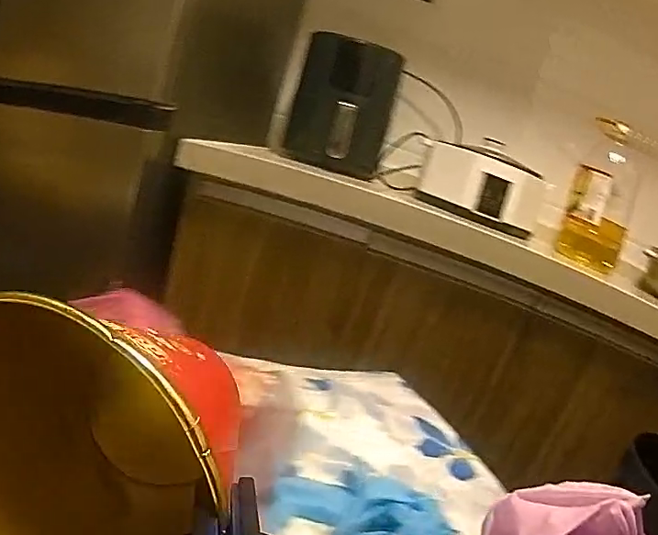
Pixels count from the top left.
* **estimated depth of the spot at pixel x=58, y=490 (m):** 0.137
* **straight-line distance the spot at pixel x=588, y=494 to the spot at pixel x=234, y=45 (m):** 1.020
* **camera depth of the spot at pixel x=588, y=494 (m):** 0.177
